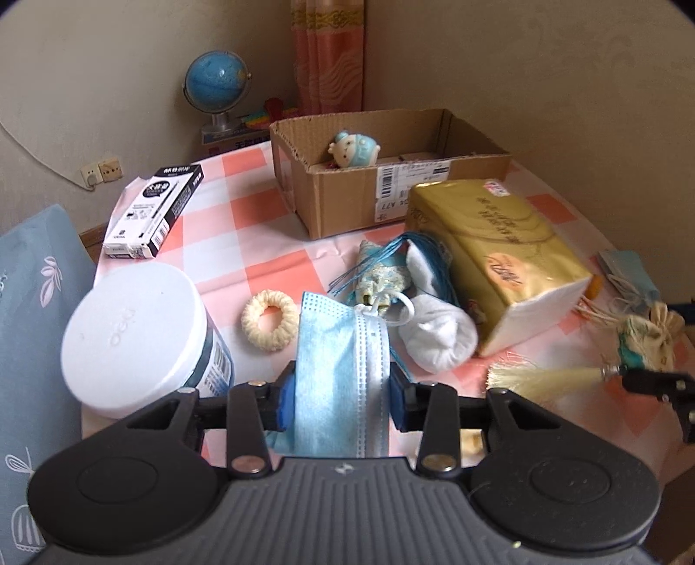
Pixel (416, 520) sits 1.7 inches from the camera.
The estimated depth of pixel (504, 247) from the camera is 7.8 inches.
The distance from the camera to pixel (462, 245) is 8.0 inches.
The image puts pixel (511, 446) at a depth of 2.3 inches.
The camera depth at pixel (373, 396) is 4.9 inches.
Looking through the camera, pixel (172, 280) is about 6.7 inches away.
In this image, the depth of pixel (601, 407) is roughly 7.0 inches.
Pixel (373, 396) lies at a distance from pixel (511, 446) of about 2.8 inches.
